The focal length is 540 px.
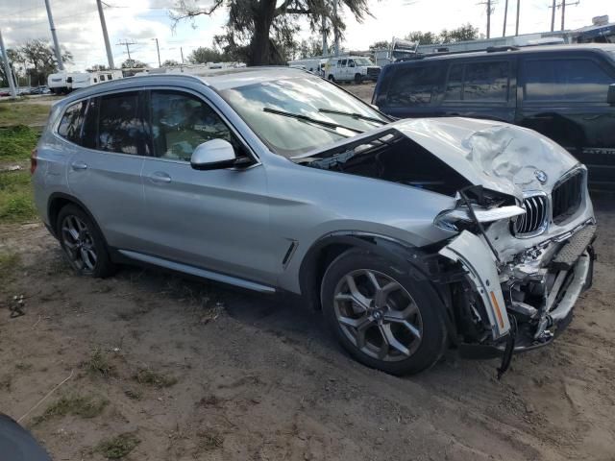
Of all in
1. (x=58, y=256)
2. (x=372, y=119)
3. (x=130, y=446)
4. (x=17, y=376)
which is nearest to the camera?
(x=130, y=446)

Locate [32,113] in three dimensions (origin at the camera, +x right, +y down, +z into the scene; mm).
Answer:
(-14712, -6239, 28625)

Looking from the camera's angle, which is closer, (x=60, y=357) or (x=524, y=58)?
(x=60, y=357)

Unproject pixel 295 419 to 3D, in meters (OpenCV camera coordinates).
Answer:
(-0.07, 1.03, 2.93)

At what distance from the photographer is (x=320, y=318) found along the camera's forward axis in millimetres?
4031

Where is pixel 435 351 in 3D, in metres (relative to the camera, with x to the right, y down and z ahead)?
(0.70, 0.66, 2.93)

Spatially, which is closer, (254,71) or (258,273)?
(258,273)

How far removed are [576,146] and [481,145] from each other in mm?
3411

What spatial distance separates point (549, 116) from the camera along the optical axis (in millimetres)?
6309

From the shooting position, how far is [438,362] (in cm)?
337

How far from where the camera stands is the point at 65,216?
5.10 metres

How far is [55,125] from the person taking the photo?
5.10 meters

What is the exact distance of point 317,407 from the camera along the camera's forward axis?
118 inches

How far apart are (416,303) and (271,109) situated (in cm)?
184

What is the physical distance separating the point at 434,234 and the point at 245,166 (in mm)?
1361

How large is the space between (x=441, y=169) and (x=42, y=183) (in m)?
3.76

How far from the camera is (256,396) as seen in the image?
3154 mm

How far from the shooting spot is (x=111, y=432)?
2914mm

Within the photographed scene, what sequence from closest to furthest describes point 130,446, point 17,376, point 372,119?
point 130,446
point 17,376
point 372,119

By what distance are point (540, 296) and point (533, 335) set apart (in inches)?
9.9

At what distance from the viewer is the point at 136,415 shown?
3039 millimetres

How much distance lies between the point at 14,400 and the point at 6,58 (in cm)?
4673

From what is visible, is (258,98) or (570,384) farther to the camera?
(258,98)
